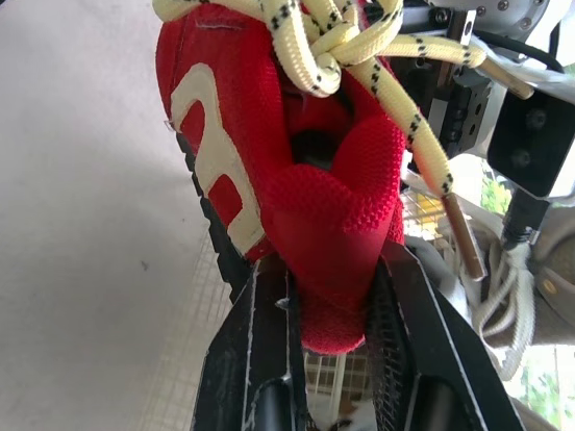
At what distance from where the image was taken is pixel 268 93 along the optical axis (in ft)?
0.268

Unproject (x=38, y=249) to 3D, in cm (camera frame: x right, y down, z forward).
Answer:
(-16.5, 2.2, 26.8)

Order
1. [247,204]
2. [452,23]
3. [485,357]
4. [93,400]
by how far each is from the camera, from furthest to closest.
[93,400], [452,23], [247,204], [485,357]

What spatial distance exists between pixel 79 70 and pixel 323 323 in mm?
311

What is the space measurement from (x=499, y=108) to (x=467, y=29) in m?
0.050

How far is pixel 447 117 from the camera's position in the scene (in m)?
0.178

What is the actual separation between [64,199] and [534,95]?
0.288 metres

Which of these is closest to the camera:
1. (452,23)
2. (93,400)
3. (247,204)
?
(247,204)

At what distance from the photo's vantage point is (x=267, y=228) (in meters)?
0.075

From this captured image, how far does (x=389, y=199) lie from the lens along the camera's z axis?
2.80 inches

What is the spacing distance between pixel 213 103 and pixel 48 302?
0.775 feet

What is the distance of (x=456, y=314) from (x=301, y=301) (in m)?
0.028

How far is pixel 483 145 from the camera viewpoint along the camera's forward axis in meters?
0.201

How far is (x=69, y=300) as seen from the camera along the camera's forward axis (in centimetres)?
27.6

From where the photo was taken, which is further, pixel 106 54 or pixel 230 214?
pixel 106 54

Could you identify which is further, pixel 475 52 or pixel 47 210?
pixel 47 210

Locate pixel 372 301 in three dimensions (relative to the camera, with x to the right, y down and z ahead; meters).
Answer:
(0.016, 0.016, 0.078)

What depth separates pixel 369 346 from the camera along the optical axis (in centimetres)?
8.5

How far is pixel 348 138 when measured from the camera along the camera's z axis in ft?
0.255

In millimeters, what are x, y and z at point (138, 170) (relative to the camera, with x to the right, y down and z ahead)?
(-120, -36, 327)

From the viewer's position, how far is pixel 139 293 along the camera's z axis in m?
0.311

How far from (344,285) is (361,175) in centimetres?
2.0

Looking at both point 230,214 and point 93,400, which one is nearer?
point 230,214
